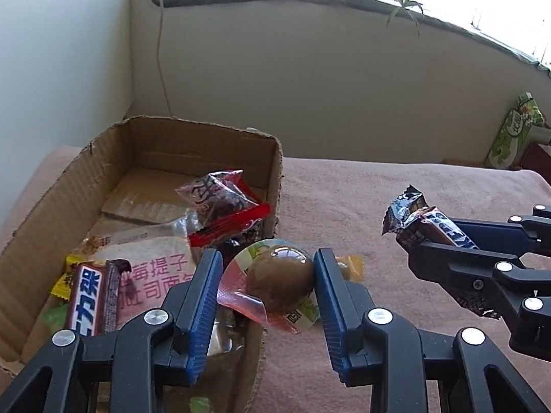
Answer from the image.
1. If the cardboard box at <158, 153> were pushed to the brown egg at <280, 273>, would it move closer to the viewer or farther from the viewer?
closer
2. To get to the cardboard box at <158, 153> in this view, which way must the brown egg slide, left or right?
left
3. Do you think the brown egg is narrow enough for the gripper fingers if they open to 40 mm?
Yes.
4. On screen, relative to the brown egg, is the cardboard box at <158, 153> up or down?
up
